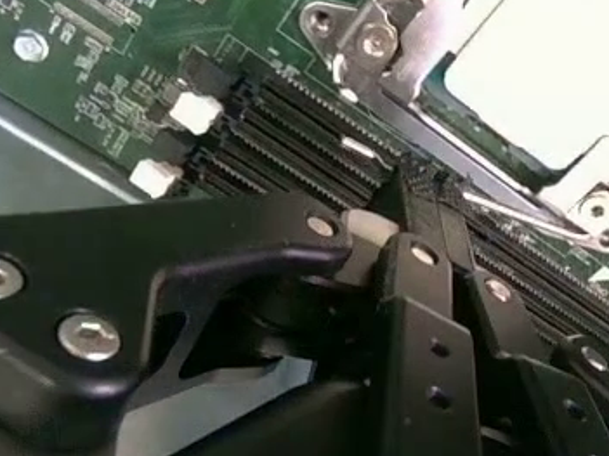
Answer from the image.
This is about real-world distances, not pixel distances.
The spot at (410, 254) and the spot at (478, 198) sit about 6 centimetres from each other.
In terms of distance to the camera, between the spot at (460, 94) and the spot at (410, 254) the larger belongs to the spot at (460, 94).
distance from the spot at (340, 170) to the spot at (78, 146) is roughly 7 centimetres
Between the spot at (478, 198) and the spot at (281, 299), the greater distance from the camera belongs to the spot at (478, 198).
